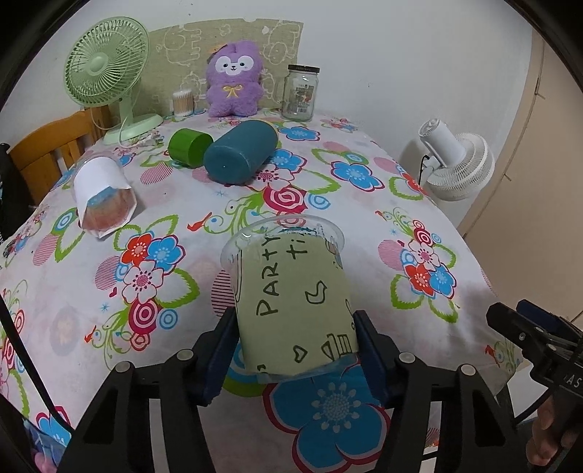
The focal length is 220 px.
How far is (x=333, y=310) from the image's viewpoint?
92mm

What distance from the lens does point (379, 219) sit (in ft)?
0.790

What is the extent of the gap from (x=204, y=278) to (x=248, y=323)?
3.49 inches

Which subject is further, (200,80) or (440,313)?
(200,80)

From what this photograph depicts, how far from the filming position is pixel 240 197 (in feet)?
0.777

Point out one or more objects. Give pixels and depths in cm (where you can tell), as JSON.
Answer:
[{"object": "flowered tablecloth", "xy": [418, 226], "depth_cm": 24.5}, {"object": "white sleeve", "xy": [104, 200], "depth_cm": 15.3}, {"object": "green fan", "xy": [108, 72]}, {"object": "green lid", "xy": [190, 147], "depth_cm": 24.4}, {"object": "teal bottle", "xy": [240, 152], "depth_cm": 21.7}]

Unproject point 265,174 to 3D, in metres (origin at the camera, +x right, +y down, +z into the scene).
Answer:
(-0.036, -0.103, 0.275)

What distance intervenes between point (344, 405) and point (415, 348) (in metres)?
0.072

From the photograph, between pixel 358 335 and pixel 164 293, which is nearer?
pixel 358 335

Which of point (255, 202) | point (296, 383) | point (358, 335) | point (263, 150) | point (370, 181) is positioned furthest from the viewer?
point (370, 181)

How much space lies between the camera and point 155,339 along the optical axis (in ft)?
0.418

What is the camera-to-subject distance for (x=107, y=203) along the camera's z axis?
16.1 centimetres

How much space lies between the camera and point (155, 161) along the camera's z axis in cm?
28.6

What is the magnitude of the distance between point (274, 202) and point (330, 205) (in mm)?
62

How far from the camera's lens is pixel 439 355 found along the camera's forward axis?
5.50 inches

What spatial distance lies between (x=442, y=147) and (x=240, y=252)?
717mm

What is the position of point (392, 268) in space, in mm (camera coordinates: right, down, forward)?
(92, 13, 195)

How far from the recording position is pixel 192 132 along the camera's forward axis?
251 millimetres
